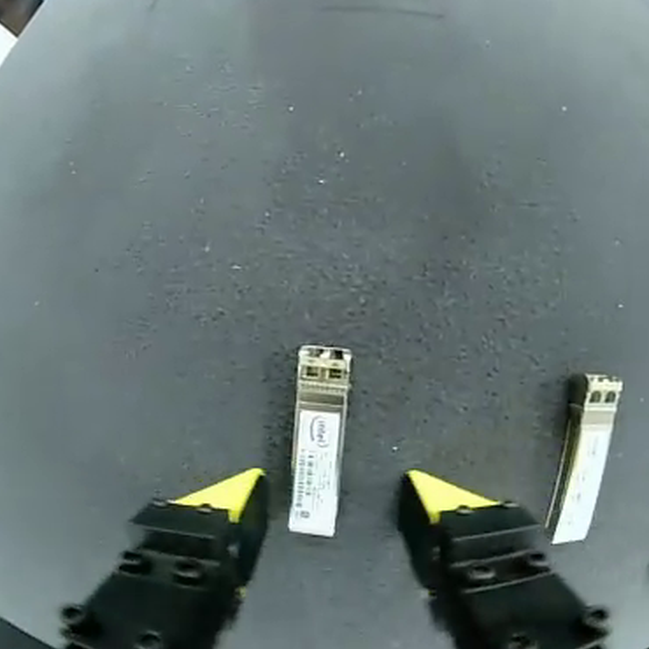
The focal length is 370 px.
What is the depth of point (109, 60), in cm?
12.4
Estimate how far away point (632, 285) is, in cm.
9.8
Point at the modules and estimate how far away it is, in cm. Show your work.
Position in the image: (316, 465)
Edges: (293, 439), (342, 443)
Apparent size = sqrt((342 - 293)**2 + (443 - 439)**2) = 49 px
Real size ~ 1.4 cm
Depth = focal length * real size / apparent size = 370 * 1.4 / 49 = 10.6 cm
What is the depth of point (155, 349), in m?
0.112
